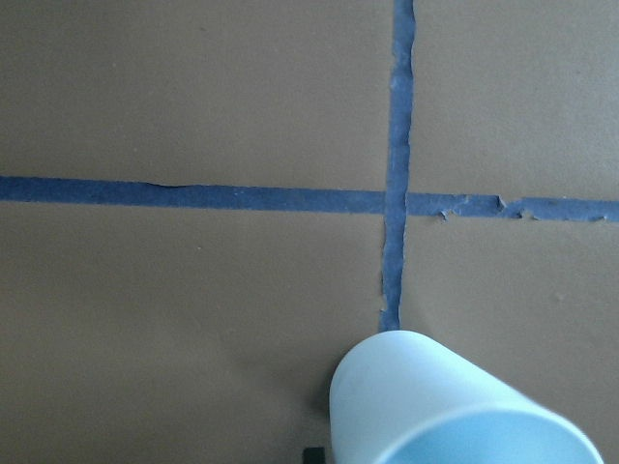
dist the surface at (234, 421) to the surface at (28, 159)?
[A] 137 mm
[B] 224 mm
A
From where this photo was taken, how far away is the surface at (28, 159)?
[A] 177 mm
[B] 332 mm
A
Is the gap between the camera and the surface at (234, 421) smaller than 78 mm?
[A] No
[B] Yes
A
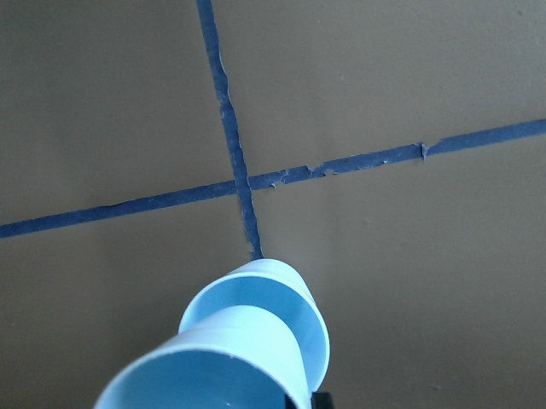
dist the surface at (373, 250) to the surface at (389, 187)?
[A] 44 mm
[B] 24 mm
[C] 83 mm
A
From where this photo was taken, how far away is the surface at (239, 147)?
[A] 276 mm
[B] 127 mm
A
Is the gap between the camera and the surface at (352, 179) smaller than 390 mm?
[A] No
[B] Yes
B
